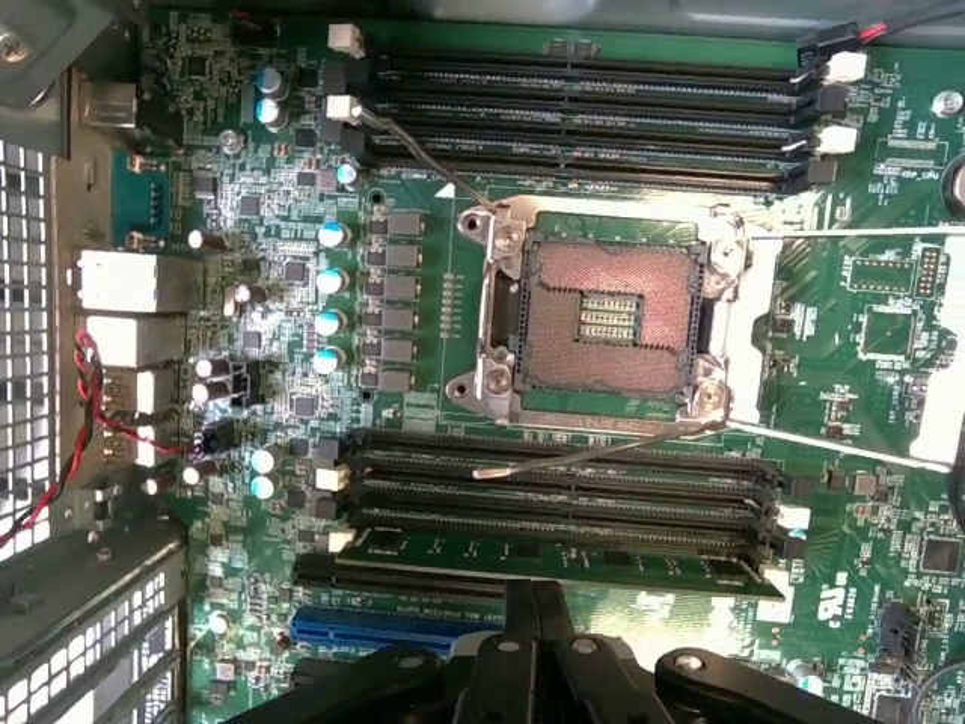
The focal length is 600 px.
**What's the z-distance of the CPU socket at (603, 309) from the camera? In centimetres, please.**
19.9 centimetres

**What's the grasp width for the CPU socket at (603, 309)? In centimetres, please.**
5.9 centimetres

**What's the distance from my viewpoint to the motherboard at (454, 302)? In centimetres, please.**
20.1 centimetres

